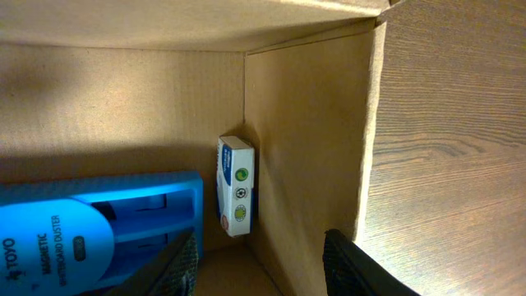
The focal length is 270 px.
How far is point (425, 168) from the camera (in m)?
0.263
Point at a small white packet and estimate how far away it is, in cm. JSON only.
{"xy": [236, 185], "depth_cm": 14.3}
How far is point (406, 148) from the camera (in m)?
0.244
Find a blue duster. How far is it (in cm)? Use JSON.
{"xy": [74, 238], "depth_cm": 11.9}
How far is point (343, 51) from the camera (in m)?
0.081
